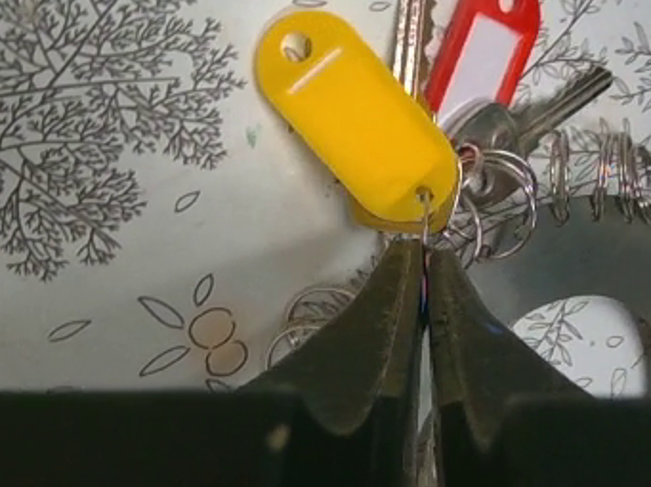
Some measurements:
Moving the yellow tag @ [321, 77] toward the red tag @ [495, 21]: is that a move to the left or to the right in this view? Right
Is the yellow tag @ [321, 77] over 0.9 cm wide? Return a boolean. True
